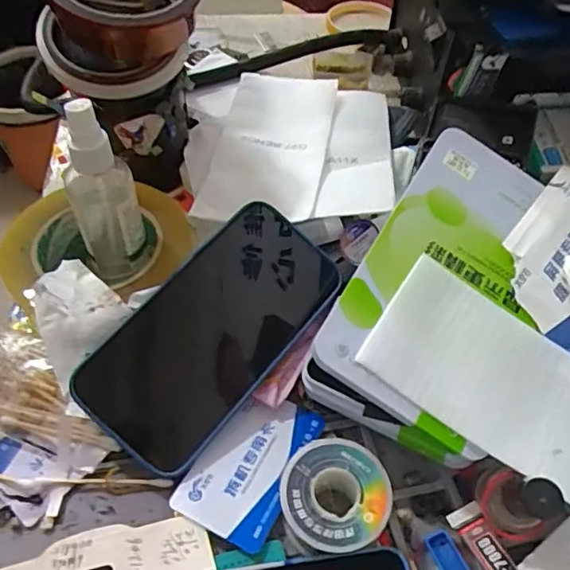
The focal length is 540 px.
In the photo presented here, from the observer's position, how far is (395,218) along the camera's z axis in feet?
1.038

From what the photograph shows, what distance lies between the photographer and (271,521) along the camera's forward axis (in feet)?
0.924

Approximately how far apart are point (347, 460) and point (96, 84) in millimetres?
273

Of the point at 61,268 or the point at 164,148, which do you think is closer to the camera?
the point at 61,268

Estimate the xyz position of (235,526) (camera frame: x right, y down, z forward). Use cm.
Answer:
(-2.5, 12.3, 27.7)

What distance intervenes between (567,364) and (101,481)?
26.2 cm

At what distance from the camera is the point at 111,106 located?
1.216 ft

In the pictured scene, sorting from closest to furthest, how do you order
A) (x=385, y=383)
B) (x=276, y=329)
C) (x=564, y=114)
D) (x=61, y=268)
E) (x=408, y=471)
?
(x=385, y=383) < (x=408, y=471) < (x=61, y=268) < (x=276, y=329) < (x=564, y=114)

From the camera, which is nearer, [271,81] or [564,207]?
[564,207]

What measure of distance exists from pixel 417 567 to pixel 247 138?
315 mm

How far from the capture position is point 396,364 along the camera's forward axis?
277mm

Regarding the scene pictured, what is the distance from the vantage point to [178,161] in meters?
0.436

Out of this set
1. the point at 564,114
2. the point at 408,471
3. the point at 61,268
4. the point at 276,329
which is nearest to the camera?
the point at 408,471

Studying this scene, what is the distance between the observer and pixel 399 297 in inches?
11.57

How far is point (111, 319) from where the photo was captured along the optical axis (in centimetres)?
31.6

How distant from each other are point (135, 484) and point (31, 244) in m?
0.165

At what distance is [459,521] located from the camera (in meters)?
0.280

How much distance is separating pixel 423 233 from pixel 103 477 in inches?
8.79

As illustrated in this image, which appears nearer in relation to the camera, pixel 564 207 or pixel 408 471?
pixel 408 471

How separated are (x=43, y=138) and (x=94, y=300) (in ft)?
3.683

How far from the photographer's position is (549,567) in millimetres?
260

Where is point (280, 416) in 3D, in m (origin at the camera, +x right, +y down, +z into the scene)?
(-0.003, 0.078, 0.321)

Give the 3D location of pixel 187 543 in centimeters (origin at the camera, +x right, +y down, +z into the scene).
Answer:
(-4.9, 12.9, 27.3)
